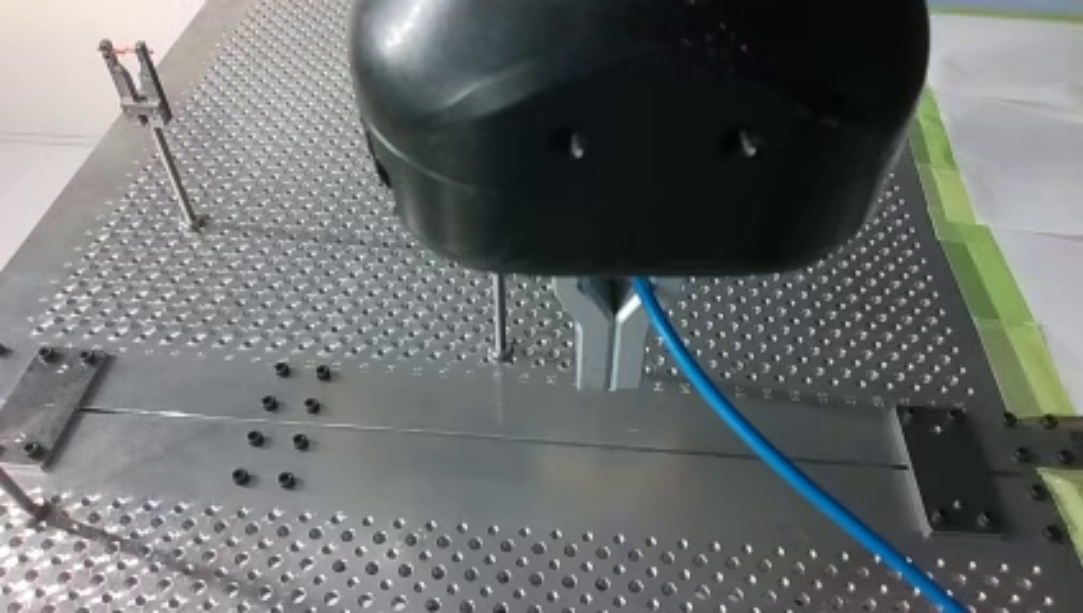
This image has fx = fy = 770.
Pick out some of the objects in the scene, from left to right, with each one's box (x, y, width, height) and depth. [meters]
thin metal rod: [0, 467, 41, 49], 0.461 m
thin metal rod: [151, 128, 48, 102], 0.668 m
thin metal rod: [490, 273, 21, 87], 0.588 m

